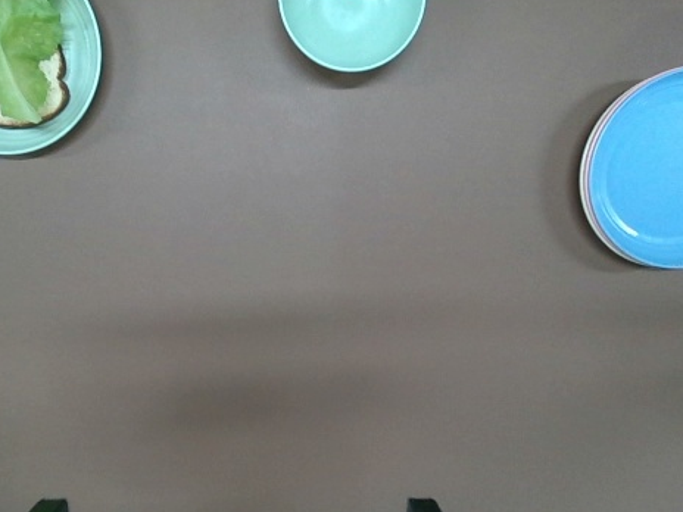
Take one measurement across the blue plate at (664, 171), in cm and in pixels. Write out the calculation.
Real size: about 19.3 cm
Edge pixels: (663, 75), (663, 267)
Size in pixels = 267 - 75 = 192 px
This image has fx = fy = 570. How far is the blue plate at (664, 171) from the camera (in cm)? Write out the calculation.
Distance = focal length * real size / size in pixels = 570 * 19.3 / 192 = 57.3 cm
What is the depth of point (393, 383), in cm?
63.3
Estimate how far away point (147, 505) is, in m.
0.66
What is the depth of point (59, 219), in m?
0.60
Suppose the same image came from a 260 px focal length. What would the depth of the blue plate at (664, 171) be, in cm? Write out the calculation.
Distance = focal length * real size / size in pixels = 260 * 19.3 / 192 = 26.1 cm
